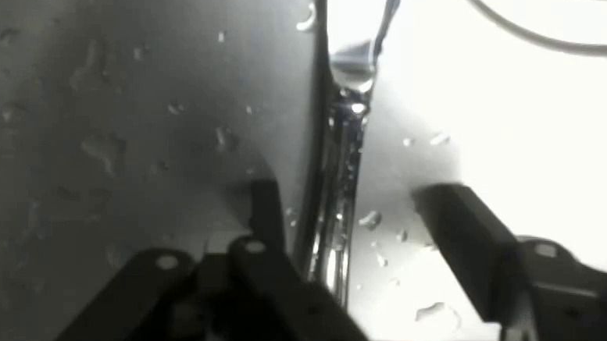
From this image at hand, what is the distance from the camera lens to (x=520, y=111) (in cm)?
16.0

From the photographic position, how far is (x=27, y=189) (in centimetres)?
15.8

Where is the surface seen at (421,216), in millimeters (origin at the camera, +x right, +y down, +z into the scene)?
(34, 13, 169)

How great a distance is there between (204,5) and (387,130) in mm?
60

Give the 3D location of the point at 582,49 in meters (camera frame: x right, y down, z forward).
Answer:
(0.073, -0.032, 0.155)

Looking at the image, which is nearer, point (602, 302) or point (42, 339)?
point (602, 302)

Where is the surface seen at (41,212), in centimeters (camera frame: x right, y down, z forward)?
(-7.5, 1.2, 16.1)

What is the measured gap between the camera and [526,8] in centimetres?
15.0

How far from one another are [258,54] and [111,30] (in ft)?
0.126

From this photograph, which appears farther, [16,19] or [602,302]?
[16,19]

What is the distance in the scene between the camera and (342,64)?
149mm

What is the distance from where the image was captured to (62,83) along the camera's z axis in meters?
0.147

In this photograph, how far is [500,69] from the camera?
0.510 ft

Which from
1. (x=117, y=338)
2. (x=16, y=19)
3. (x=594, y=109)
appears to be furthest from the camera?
(x=594, y=109)

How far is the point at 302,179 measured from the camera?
163mm

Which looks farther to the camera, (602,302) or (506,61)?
(506,61)

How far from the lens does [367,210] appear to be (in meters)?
0.168

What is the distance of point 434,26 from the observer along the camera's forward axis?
15.0 cm

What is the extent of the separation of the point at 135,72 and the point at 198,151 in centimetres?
2.7

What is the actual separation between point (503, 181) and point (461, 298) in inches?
1.54

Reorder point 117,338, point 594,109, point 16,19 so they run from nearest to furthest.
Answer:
1. point 117,338
2. point 16,19
3. point 594,109

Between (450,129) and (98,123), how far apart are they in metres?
0.096

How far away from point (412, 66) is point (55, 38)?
0.307 feet
